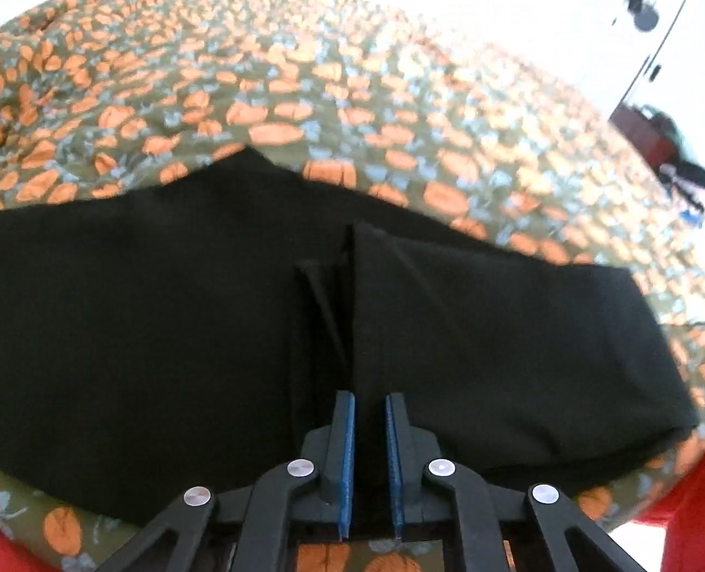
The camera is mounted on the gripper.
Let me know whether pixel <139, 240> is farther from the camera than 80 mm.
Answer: Yes.
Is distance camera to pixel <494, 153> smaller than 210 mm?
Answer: No.
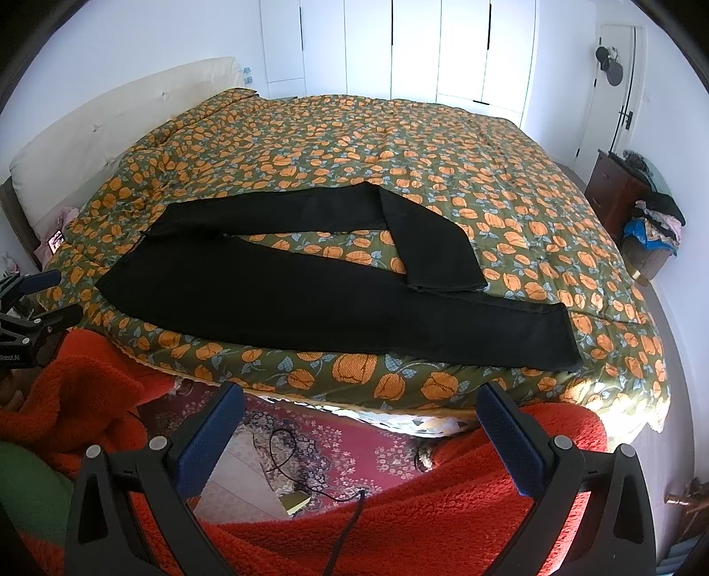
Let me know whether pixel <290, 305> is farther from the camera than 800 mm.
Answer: No.
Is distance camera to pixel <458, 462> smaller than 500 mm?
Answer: Yes.
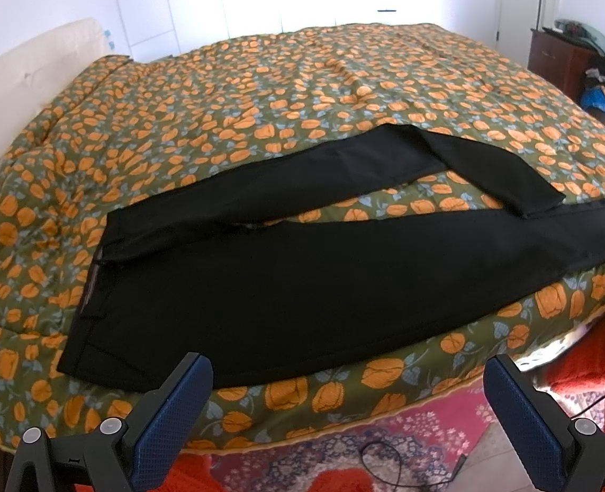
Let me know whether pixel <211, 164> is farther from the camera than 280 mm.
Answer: Yes.
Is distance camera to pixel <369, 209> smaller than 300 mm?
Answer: No.
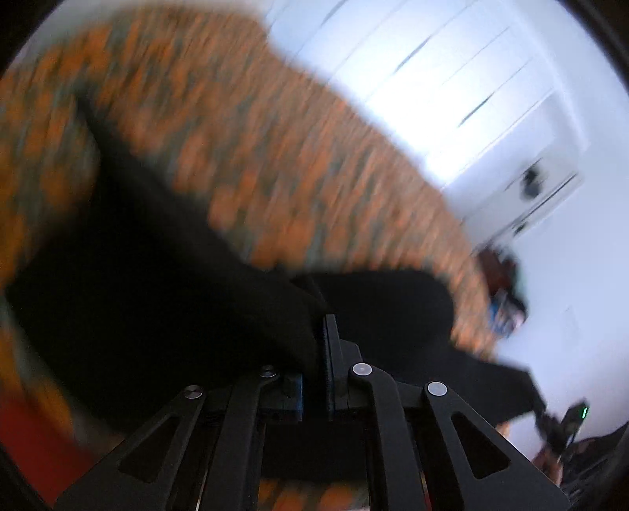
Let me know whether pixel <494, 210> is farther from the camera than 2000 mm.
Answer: Yes.
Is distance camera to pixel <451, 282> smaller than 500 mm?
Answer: No.
